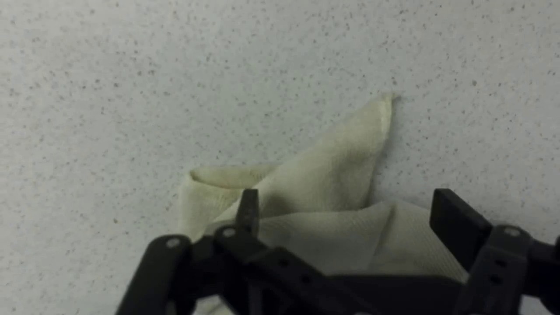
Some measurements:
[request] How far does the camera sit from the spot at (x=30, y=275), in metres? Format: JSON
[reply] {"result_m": 0.198}
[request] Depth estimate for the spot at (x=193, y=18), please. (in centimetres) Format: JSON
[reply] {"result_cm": 17.4}
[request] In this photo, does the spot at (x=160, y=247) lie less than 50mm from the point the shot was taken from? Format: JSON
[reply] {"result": false}
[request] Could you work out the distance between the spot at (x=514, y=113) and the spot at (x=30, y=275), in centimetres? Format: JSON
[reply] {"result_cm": 31.3}
